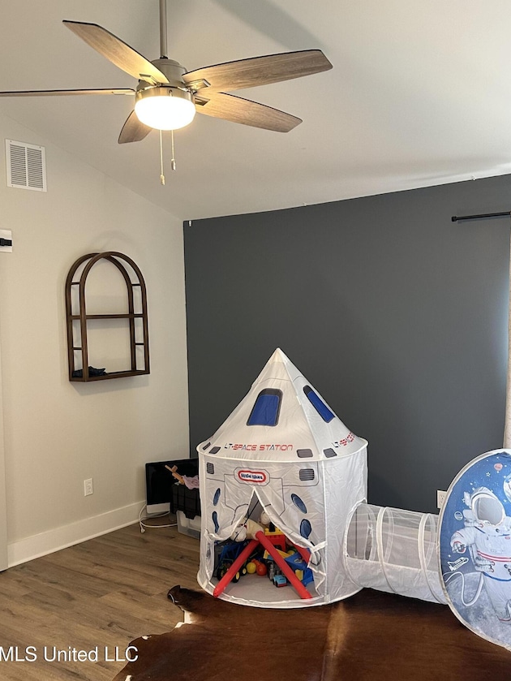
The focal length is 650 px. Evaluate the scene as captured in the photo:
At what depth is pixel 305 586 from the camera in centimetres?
339

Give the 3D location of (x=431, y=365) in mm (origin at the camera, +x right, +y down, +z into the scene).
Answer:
(1041, 149, 3828)

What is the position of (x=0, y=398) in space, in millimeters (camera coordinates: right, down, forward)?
(-1473, 337, 3727)

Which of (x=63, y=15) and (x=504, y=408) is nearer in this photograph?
(x=63, y=15)

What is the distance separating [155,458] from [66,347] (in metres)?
1.13

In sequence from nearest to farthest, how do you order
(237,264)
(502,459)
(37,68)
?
(502,459)
(37,68)
(237,264)

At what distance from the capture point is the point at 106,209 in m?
4.37

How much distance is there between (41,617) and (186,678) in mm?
948

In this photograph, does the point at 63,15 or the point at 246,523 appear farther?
the point at 246,523

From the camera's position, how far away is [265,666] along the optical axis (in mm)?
2676

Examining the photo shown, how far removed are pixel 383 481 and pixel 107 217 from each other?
8.27ft

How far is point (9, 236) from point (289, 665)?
2760 millimetres

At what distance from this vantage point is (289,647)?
281 centimetres

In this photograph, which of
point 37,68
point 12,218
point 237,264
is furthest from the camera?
point 237,264

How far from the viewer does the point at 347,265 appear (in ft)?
13.6

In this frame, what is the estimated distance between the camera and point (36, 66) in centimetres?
316

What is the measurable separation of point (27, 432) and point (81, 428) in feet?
1.32

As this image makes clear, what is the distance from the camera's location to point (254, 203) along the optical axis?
443 centimetres

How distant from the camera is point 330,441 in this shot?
332 cm

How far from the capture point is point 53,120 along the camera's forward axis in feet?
12.3

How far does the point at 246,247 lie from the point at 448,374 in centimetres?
172

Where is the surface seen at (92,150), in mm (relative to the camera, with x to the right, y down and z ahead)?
(-1020, -1184, 4026)

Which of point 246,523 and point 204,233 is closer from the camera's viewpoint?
point 246,523
